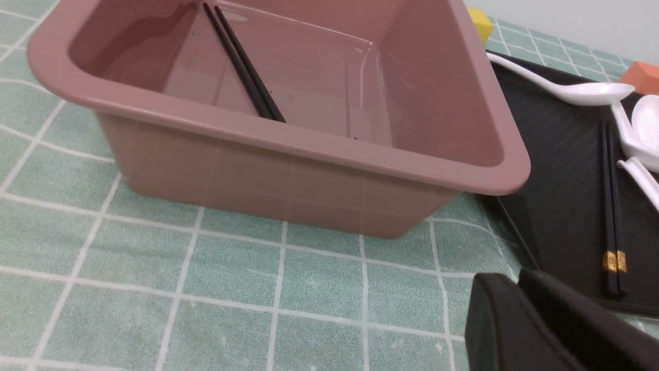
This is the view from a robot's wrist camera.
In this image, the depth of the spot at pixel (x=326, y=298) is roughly 24.3 cm.
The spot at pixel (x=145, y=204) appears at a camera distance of 24.9 cm.
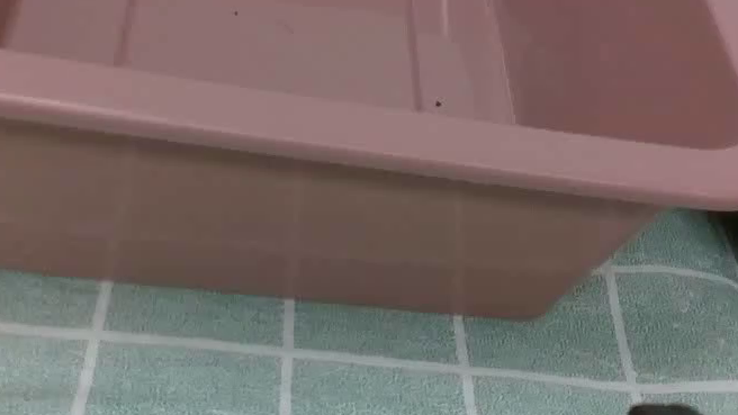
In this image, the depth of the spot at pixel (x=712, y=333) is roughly 29.1 cm.
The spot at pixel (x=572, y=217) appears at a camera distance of 22.3 cm.
